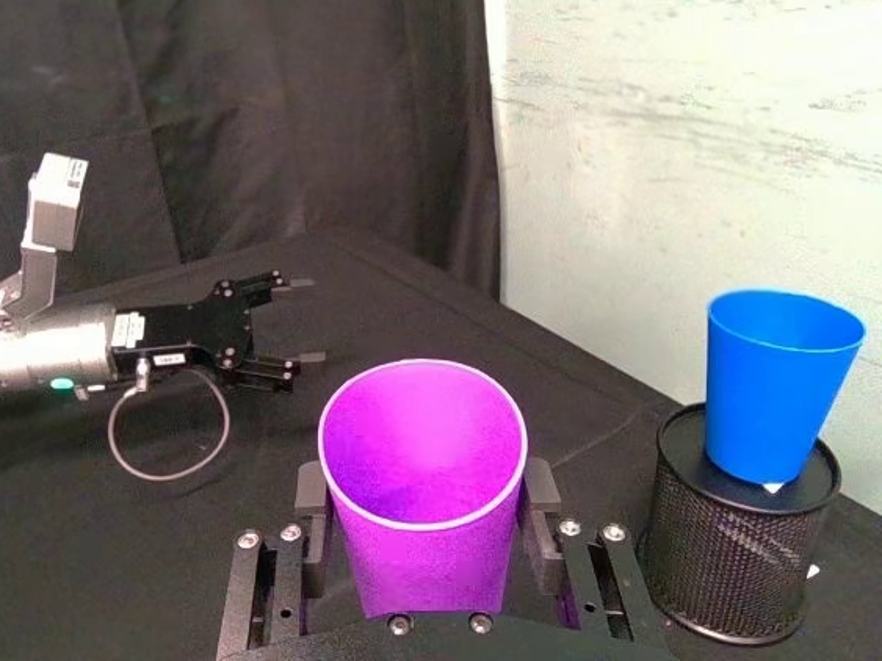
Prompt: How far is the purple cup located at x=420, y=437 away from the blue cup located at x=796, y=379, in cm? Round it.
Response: 19

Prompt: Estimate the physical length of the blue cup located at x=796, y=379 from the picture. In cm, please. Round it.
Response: 9

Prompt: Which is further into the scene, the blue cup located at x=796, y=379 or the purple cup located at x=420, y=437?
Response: blue cup

